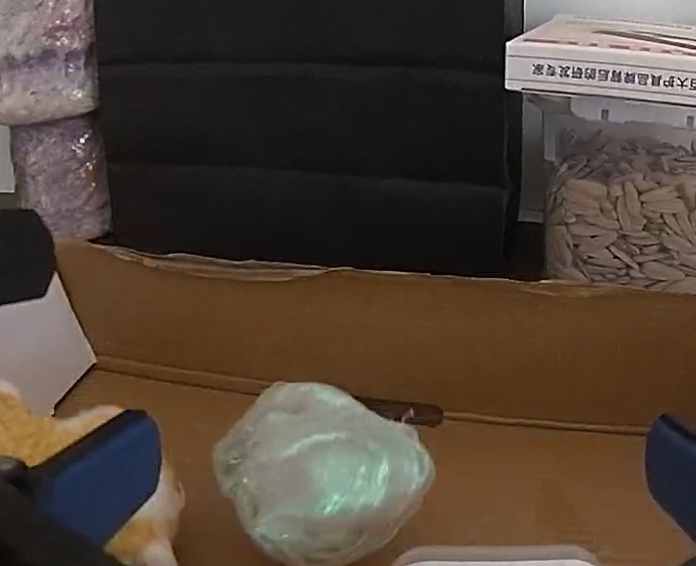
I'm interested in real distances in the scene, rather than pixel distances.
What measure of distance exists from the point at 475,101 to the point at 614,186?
0.085 metres

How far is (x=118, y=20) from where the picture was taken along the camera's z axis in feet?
1.389

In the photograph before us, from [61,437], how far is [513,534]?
16.3 cm

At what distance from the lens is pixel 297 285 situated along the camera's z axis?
30.8 cm

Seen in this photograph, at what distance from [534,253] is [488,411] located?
0.144 m

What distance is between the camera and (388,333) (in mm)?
308

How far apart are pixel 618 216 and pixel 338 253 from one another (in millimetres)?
164

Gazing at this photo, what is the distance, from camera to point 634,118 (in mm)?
338

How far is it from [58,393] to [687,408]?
11.15 inches

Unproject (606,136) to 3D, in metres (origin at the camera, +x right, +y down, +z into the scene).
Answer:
(0.131, -0.074, 0.358)

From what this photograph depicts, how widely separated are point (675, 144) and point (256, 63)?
0.232 m

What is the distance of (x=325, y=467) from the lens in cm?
22.9

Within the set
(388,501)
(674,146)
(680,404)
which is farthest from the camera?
(674,146)

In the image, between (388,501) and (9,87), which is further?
(9,87)

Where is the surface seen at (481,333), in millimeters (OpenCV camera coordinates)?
(53, 21, 297)

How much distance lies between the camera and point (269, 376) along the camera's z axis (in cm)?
33.9

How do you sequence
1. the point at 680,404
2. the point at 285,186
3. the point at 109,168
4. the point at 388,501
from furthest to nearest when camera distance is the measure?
the point at 109,168
the point at 285,186
the point at 680,404
the point at 388,501

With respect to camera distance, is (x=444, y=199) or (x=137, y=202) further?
(x=137, y=202)

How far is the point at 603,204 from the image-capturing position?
37.4 centimetres

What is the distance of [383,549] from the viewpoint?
0.845 feet

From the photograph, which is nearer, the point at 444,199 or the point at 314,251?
the point at 444,199

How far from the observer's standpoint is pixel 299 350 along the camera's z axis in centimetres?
32.5

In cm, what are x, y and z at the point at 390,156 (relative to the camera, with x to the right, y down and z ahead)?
(2.3, -6.9, 40.8)
